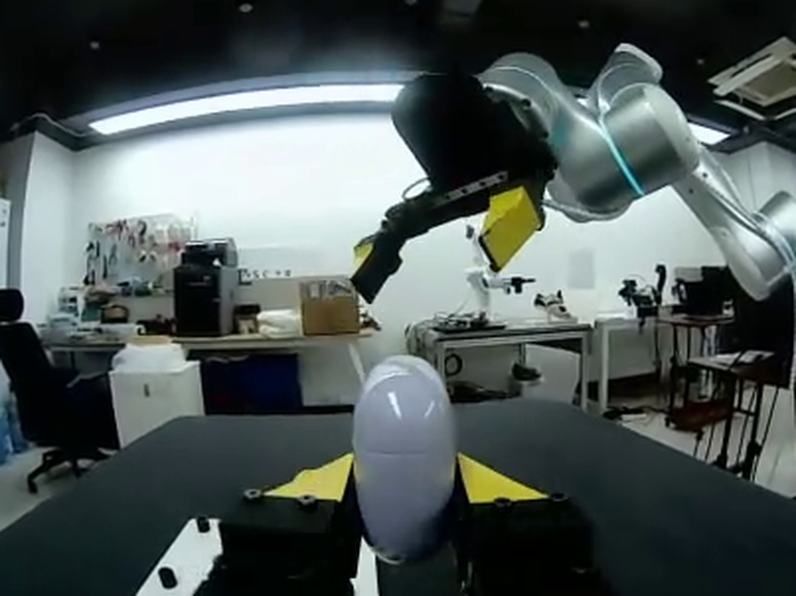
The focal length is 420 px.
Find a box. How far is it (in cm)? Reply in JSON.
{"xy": [328, 298], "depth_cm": 243.5}
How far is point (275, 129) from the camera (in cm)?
305.6
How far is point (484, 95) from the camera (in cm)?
26.5
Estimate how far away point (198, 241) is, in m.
2.683
